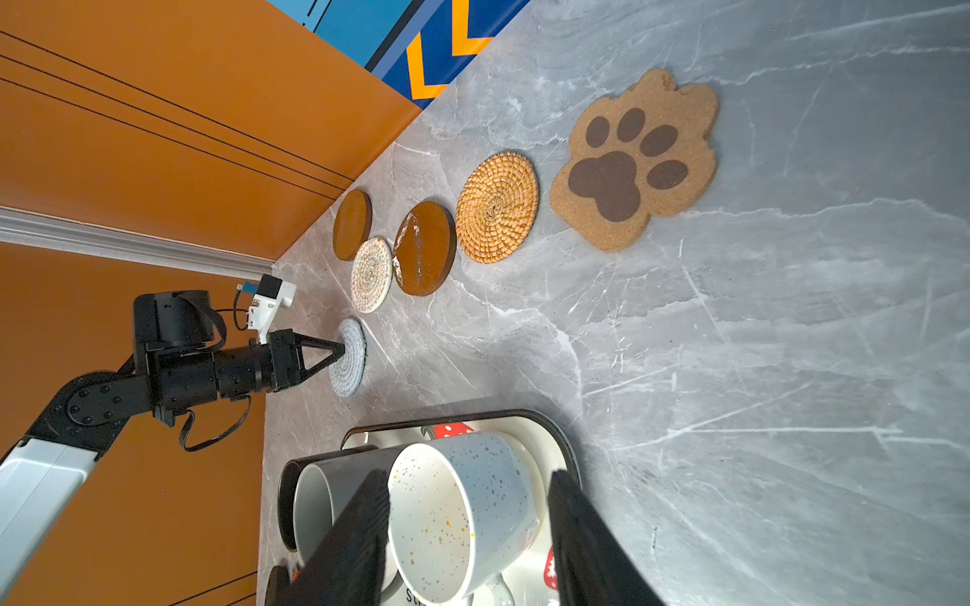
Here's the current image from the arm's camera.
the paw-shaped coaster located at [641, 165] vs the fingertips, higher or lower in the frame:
higher
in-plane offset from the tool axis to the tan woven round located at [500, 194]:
0.031 meters right, then 0.016 meters up
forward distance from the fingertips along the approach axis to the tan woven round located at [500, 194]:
0.286 meters
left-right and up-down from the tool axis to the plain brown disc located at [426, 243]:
0.052 meters left, then 0.045 meters down
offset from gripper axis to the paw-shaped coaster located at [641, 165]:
0.127 meters right, then 0.054 meters up
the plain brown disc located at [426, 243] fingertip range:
0.333 meters
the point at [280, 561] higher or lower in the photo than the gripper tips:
lower
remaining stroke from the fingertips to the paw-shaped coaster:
0.200 meters
